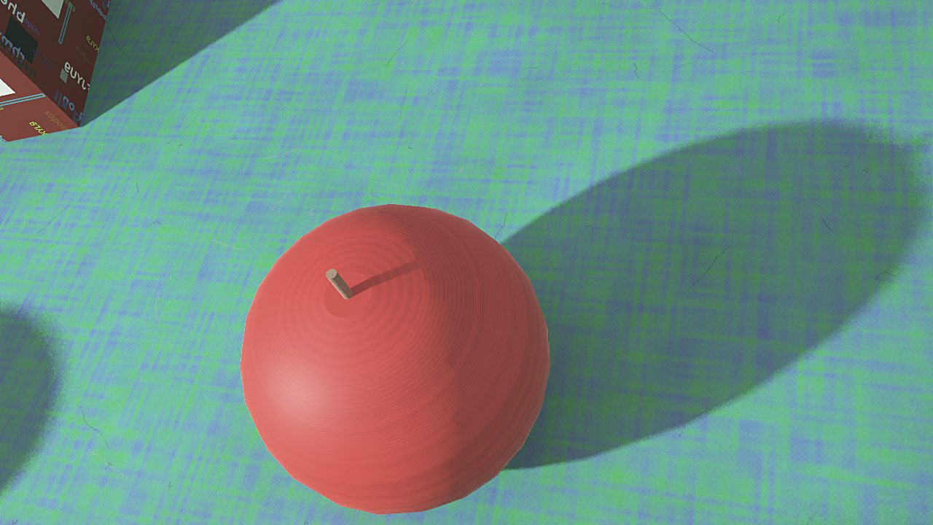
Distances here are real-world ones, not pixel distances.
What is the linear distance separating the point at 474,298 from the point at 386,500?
0.053m

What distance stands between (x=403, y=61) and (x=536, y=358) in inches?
6.56

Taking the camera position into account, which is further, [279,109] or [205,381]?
[279,109]

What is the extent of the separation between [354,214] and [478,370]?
0.054 meters

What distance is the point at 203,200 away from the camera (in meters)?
0.311

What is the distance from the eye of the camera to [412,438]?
0.589 ft

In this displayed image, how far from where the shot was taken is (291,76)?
33.2 centimetres

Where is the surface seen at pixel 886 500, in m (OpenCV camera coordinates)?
(0.108, 0.061, 0.207)

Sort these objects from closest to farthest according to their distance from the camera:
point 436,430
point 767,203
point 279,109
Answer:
point 436,430 → point 767,203 → point 279,109

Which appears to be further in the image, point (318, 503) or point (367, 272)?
point (318, 503)

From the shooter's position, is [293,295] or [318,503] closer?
[293,295]

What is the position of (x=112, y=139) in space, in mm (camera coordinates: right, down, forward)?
(-149, -52, 340)

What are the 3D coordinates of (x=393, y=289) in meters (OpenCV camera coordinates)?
(-0.017, 0.006, 0.184)

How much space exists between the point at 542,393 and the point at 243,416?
0.109m

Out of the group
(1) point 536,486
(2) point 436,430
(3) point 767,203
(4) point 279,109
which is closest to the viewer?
(2) point 436,430

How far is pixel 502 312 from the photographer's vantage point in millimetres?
190

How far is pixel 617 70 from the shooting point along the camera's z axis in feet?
0.965

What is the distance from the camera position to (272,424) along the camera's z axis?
0.190 m

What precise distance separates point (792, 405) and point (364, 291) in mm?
125

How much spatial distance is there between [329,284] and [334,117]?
0.144 meters

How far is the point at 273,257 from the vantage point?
0.952 feet

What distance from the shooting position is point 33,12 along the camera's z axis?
0.329 m

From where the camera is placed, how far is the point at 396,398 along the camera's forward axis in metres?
0.178
